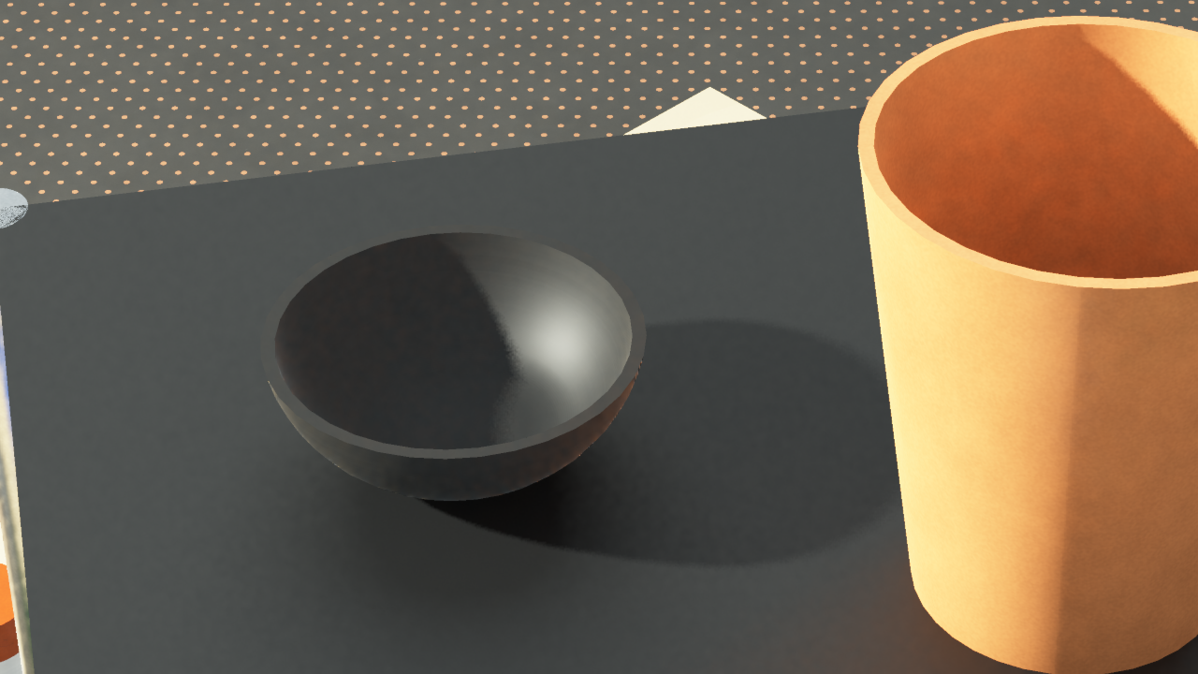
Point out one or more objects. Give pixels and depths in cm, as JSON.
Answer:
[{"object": "cup", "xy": [1042, 363], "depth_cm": 68.8}]

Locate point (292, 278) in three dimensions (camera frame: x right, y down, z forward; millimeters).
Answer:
(-70, -13, 858)

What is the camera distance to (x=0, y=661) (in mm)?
1043

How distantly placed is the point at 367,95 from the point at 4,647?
68.45 inches

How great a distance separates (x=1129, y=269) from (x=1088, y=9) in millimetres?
2100

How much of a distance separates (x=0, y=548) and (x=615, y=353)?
1.731ft

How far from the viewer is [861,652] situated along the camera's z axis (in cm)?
75.3

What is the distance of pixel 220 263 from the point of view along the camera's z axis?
2.830ft

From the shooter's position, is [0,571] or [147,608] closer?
[147,608]

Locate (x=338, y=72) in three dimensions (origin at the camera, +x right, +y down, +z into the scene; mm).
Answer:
(-194, -197, 2785)

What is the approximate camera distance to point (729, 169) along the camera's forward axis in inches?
35.01

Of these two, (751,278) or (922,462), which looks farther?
(751,278)

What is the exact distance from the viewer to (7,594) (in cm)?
104.7

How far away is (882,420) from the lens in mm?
813

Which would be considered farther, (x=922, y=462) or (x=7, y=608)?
(x=7, y=608)

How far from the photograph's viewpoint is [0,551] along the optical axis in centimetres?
128.1

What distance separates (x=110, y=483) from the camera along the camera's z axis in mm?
800

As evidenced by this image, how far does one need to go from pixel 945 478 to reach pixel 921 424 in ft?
0.039
